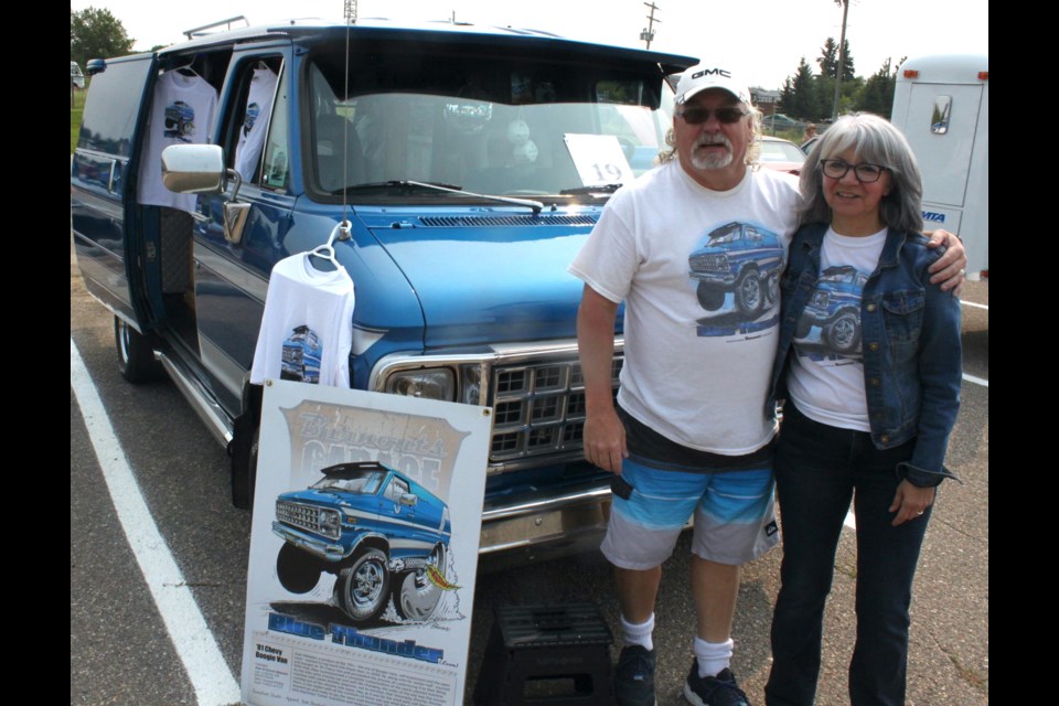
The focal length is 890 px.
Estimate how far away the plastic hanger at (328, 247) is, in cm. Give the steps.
Endpoints: (352, 224), (311, 266)
Actual size ≈ 19.0 cm
Size in the image = √((352 − 311)² + (266 − 224)²) = 59 px
Depth = focal length × actual size ÷ size in the image = 890 × 19.0 ÷ 59 = 286.6 cm
